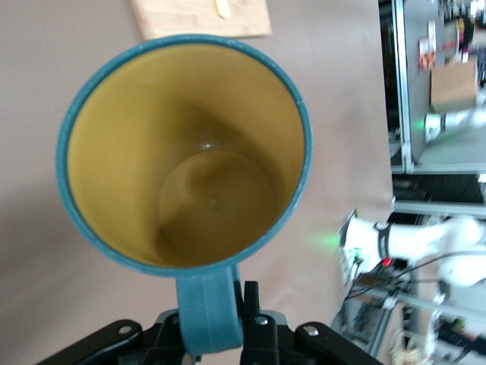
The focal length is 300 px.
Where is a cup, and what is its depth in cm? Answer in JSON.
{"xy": [184, 144], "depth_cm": 14.8}
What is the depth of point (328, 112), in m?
0.943
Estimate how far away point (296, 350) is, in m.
0.107
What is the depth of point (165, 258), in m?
0.113
